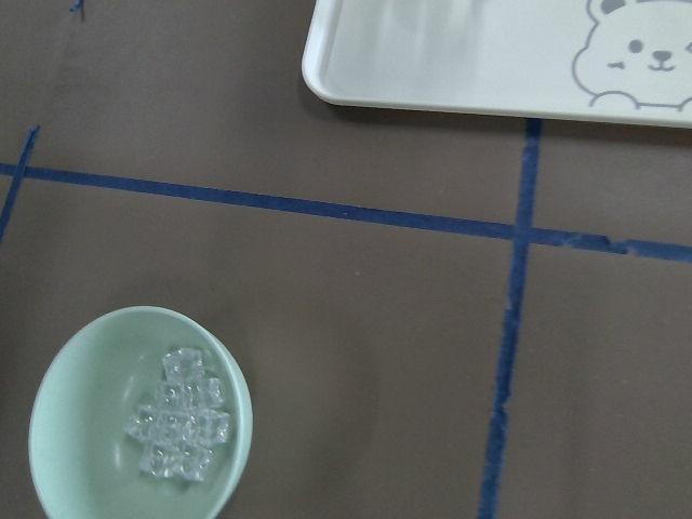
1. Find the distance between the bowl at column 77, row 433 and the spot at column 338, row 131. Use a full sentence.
The bowl at column 77, row 433 and the spot at column 338, row 131 sit about 26.4 cm from each other.
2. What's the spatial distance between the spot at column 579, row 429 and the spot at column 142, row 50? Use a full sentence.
The actual distance between the spot at column 579, row 429 and the spot at column 142, row 50 is close to 42.5 cm.
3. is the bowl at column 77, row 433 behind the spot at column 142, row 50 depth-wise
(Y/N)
N.
